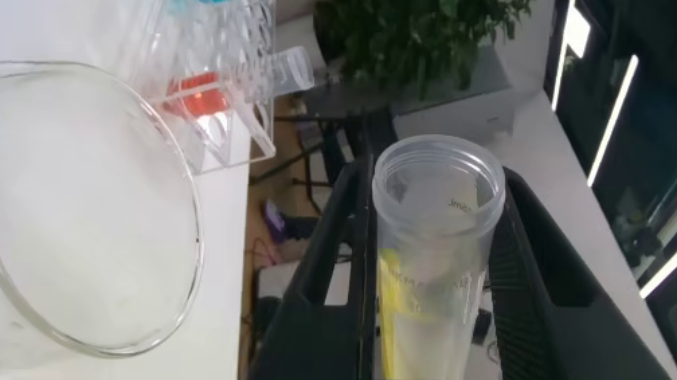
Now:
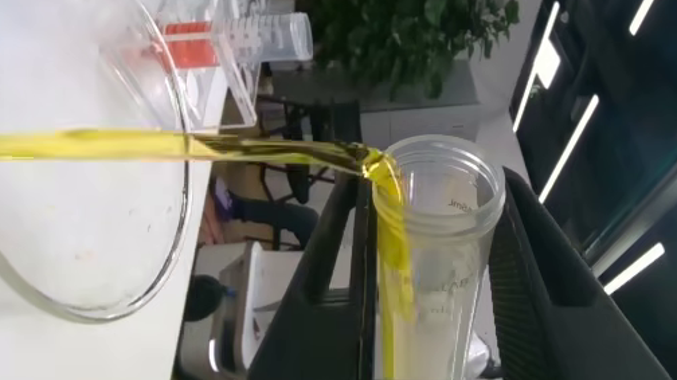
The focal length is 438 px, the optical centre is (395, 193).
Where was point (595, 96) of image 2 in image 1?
[634, 55]
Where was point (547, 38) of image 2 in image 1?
[573, 6]
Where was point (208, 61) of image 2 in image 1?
[221, 106]
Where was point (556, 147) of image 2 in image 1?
[601, 115]
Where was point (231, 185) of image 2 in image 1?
[281, 207]
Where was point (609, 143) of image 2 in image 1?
[656, 101]
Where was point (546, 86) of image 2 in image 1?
[579, 55]
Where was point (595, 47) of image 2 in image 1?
[626, 5]
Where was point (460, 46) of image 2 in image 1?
[481, 32]
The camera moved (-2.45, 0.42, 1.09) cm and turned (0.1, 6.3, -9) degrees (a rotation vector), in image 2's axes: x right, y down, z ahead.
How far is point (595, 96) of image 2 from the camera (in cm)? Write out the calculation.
In image 1: (634, 55)
Lens distortion: small
With the camera's turn undone = (634, 55) rotated by (-0.1, -6.3, 9) degrees = (592, 97)
Parallax in x = 592 - 595 = -3 px, too small to triangulate
Depth by eye ≈ 484.4 cm
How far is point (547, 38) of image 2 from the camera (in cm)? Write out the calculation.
In image 1: (573, 6)
Lens distortion: small
With the camera's turn undone = (573, 6) rotated by (-0.1, -6.3, 9) degrees = (545, 40)
Parallax in x = 545 - 547 = -2 px, too small to triangulate
Depth by eye ≈ 565.0 cm
